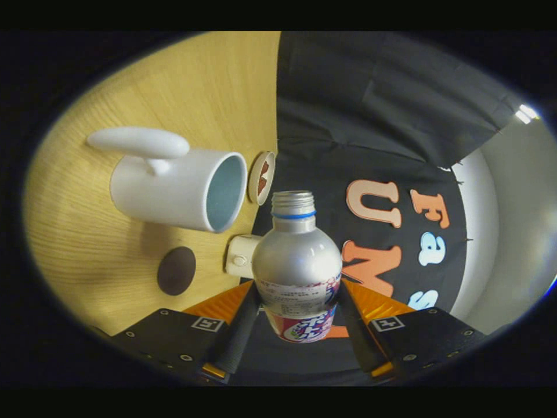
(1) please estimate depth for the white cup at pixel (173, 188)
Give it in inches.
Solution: 3.9 in
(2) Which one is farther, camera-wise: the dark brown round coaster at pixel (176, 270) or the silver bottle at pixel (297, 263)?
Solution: the dark brown round coaster
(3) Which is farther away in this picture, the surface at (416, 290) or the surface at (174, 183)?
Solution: the surface at (416, 290)
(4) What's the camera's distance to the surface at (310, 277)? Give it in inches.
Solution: 4.0 in
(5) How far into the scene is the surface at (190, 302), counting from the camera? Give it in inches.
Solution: 10.8 in
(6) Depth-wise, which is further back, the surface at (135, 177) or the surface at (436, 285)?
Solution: the surface at (436, 285)
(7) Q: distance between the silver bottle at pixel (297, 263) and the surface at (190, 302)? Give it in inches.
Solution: 11.3 in
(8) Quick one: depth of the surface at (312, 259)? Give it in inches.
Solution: 4.1 in
